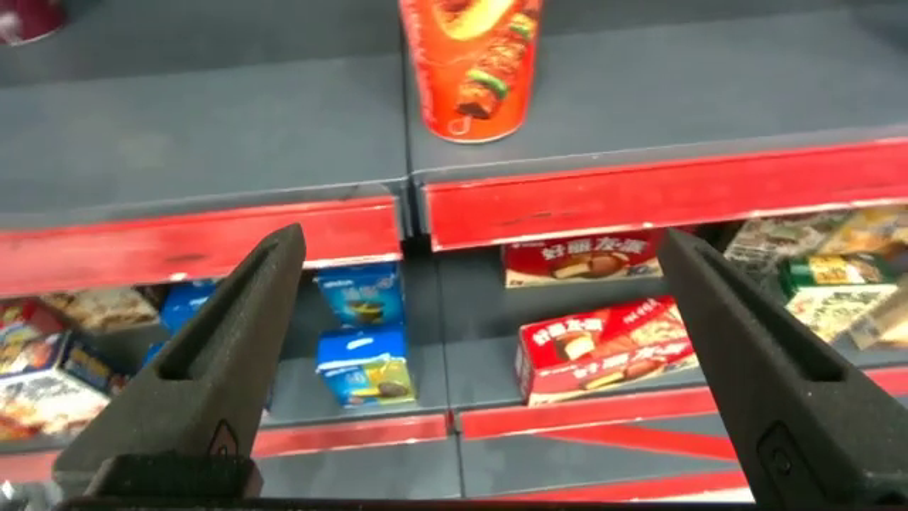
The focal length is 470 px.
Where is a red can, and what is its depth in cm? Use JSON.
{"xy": [475, 64], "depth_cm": 25.0}
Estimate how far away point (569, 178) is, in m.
0.284
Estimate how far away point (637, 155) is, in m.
0.286
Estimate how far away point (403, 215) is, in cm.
28.4
